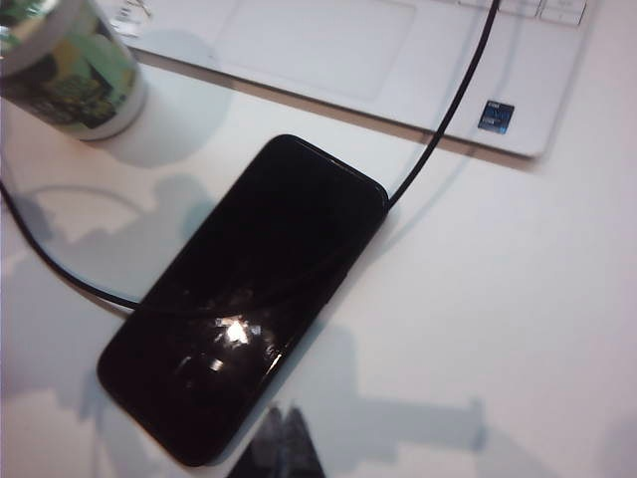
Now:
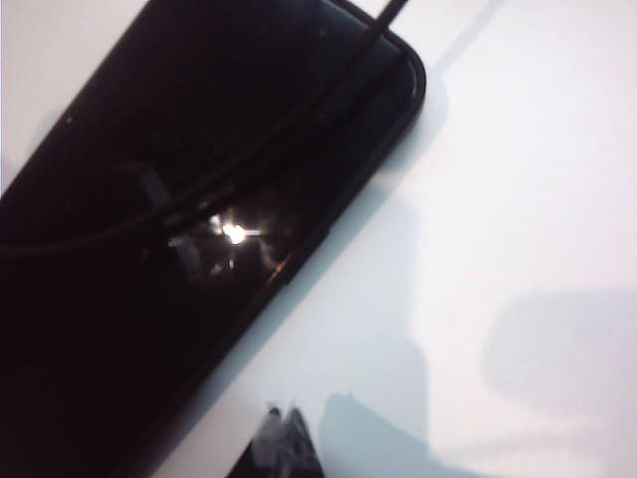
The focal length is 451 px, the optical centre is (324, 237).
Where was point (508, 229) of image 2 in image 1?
[486, 309]
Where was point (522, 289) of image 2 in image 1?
[497, 342]
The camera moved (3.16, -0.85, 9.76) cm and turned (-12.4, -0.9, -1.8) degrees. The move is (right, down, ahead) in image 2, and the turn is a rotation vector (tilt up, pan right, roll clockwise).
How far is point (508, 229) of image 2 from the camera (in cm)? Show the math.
Match in image 1: (486, 309)
Lens distortion: small
Without the rotation = (486, 309) rotated by (12.4, 0.9, 1.8) degrees = (491, 216)
Parallax in x = 491 - 508 = -17 px
Pixels from centre = 491 - 324 = 167 px
Depth = (focal length * move right - pixels from centre * move ahead) / parallax = (451 * 3.16 - 167 * 9.76) / (-17) = (1425.16 - 1629.92) / (-17) = -204.76 / (-17) = 12.0 cm
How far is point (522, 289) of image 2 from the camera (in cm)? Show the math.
Match in image 1: (497, 342)
Lens distortion: small
Without the rotation = (497, 342) rotated by (12.4, 0.9, 1.8) degrees = (499, 248)
Parallax in y = 248 - 289 = -41 px
Pixels from centre = 248 - 237 = 11 px
Depth = (focal length * move down - pixels from centre * move ahead) / parallax = (451 * (-0.85) - 11 * 9.76) / (-41) = (-383.35 - 107.36) / (-41) = -490.71 / (-41) = 12.0 cm
